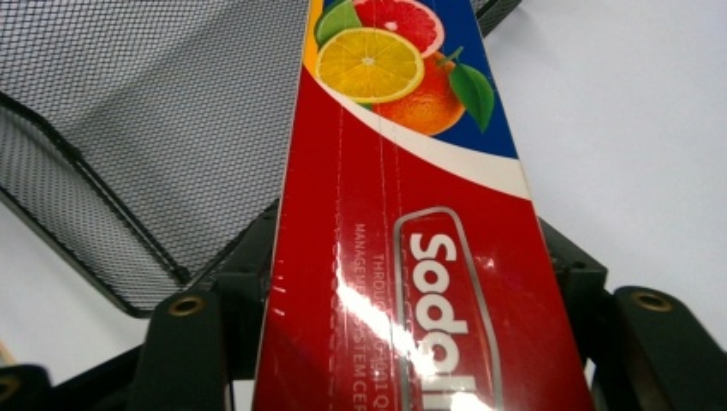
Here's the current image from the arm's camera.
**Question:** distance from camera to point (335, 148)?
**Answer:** 8.6 centimetres.

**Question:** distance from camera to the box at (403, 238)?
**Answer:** 7.5 centimetres.

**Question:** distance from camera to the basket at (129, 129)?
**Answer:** 24.3 centimetres.

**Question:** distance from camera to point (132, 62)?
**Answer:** 26.0 centimetres.

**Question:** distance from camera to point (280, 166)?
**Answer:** 23.6 centimetres.

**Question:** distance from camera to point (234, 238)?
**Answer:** 21.9 centimetres.

